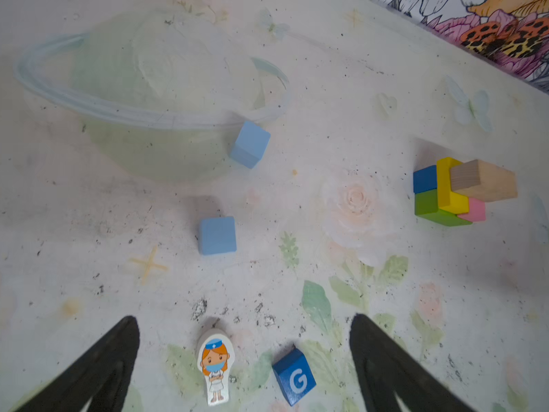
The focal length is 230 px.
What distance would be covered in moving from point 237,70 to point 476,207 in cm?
33.0

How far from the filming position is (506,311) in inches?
14.69

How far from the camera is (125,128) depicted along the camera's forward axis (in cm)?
20.6

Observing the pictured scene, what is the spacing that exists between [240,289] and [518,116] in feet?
1.973

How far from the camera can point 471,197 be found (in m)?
0.314

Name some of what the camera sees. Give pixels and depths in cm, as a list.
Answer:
- dark blue block (424, 179): 33.5 cm

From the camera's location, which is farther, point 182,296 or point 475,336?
point 475,336

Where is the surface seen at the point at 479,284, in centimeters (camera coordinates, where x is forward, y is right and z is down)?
(36.2, 28.0, 10.0)

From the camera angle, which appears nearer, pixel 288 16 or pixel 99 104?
pixel 99 104

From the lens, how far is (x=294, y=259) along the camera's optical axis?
255 millimetres

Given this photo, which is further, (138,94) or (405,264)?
(405,264)

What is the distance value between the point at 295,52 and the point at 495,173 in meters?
0.269

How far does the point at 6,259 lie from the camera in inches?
6.13

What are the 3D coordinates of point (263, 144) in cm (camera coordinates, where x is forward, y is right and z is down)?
(22.9, -1.2, -5.8)

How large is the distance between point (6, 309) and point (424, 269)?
429 mm

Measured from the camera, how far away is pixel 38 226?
6.59 inches

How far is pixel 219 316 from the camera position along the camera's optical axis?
0.701 feet

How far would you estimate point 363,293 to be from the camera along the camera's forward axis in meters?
0.283
